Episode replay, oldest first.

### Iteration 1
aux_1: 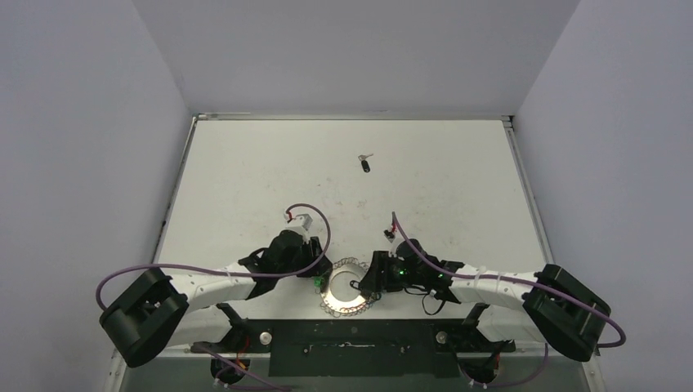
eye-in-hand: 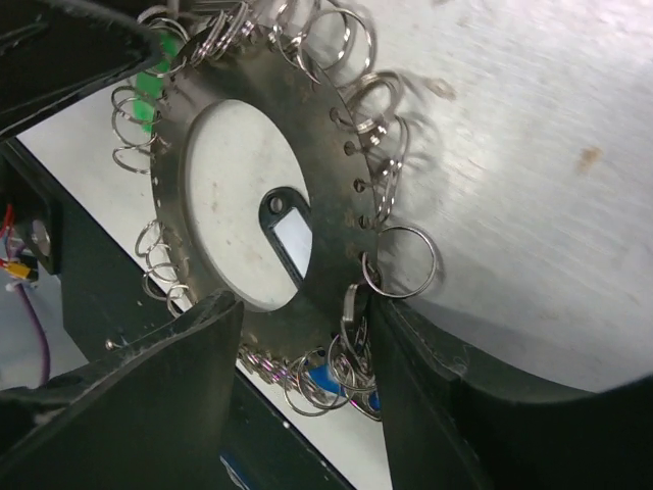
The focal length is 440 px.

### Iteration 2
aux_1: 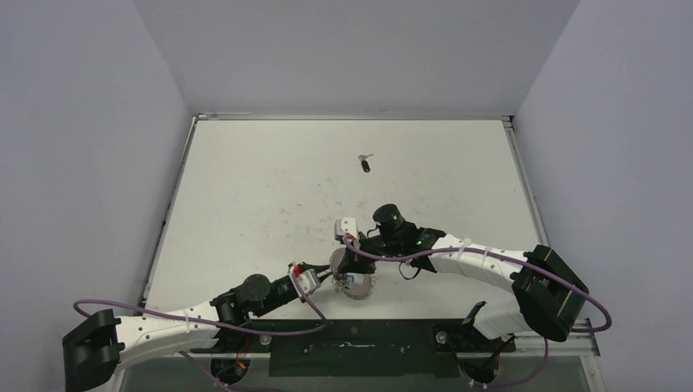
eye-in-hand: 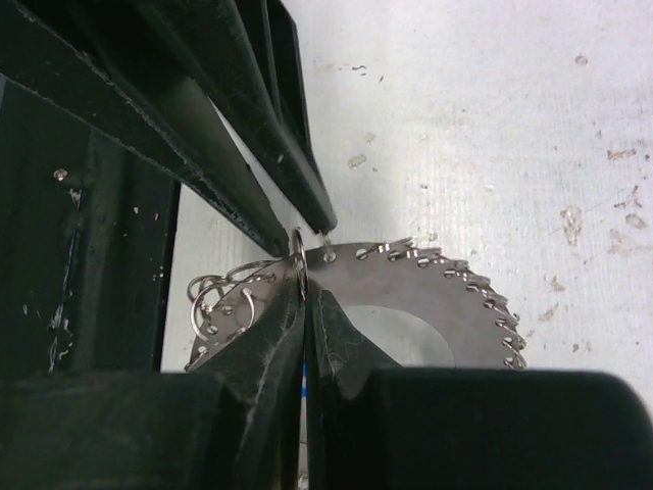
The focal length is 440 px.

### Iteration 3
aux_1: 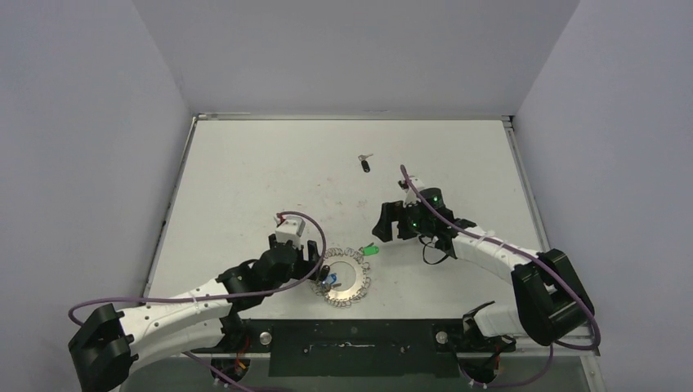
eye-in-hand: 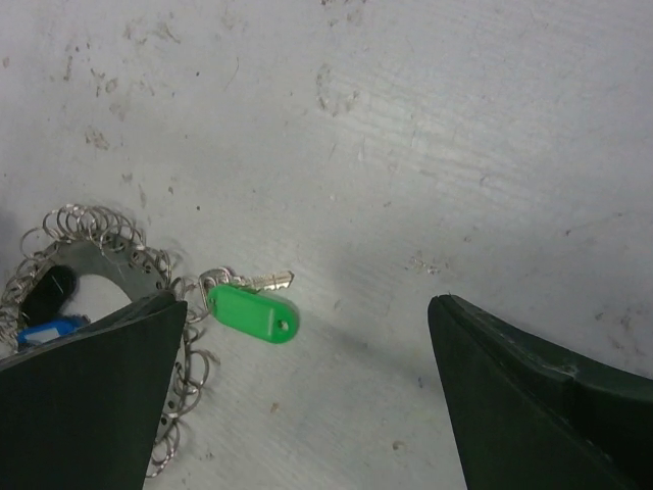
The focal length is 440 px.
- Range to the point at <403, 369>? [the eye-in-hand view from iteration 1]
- 10.8 cm
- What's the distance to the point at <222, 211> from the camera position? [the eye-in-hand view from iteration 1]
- 19.9 cm
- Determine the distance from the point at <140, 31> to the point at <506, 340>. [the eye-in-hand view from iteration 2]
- 16.6 cm
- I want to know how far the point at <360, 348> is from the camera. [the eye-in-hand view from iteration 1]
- 15.2 cm
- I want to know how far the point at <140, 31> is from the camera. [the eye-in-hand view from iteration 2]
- 11.0 cm
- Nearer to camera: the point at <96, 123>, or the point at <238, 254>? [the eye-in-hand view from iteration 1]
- The point at <238, 254>
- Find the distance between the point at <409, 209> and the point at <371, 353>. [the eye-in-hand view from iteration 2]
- 17.4 cm
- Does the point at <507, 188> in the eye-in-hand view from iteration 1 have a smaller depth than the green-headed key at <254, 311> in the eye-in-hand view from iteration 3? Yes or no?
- Yes
